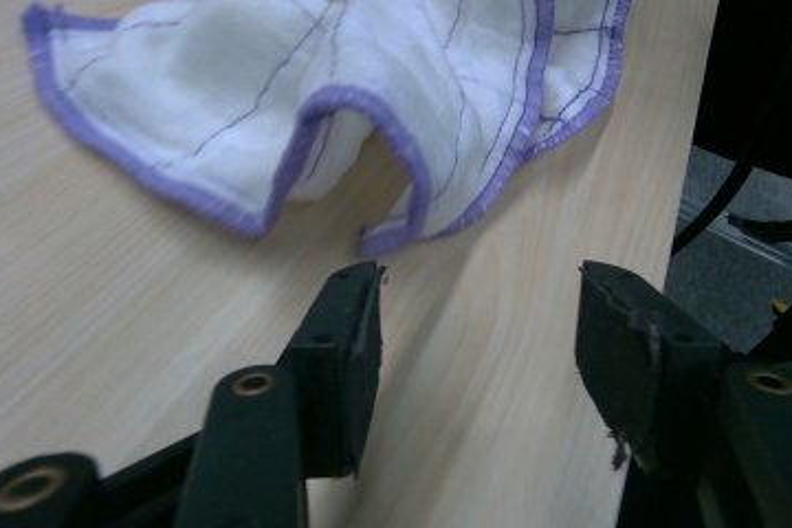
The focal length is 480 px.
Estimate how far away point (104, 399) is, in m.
0.109
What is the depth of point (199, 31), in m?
0.153
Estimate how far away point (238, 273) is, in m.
0.135
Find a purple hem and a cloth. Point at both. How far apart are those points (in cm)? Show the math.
Purple hem: at (595, 104), depth ≈ 18.3 cm
Cloth: at (229, 93), depth ≈ 15.7 cm
Gap across the image ≈ 12.9 cm
Depth gap = 18.3 − 15.7 = 2.6 cm
Total distance = √(gap across the image² + depth gap²) = √(12.9² + 2.6²) = 13.2 cm
